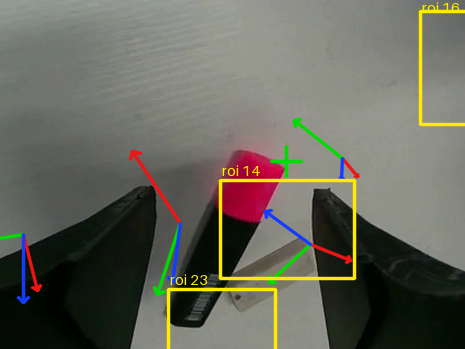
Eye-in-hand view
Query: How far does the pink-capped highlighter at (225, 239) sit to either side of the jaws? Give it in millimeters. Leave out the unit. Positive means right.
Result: -6
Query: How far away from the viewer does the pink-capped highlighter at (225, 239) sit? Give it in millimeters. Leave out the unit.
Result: 224
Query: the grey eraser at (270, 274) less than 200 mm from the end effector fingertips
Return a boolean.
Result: true
